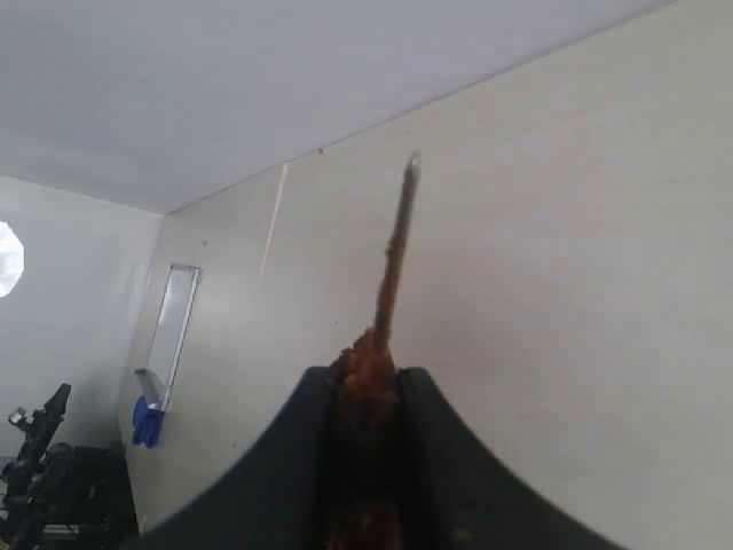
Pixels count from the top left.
Give the depth of pixel (695, 141) relative to the camera. In centimeters, please. Roughly is fine.
Answer:
26 centimeters
Give the depth of pixel (128, 190) relative to the camera. In centimeters, please. Roughly is fine.
Answer:
139 centimeters
Give the depth of pixel (690, 422) relative to the camera. In centimeters, please. Roughly is fine.
Answer:
23 centimeters
Give the depth of pixel (591, 73) relative to the camera. In centimeters, please. Roughly is fine.
Answer:
33 centimeters
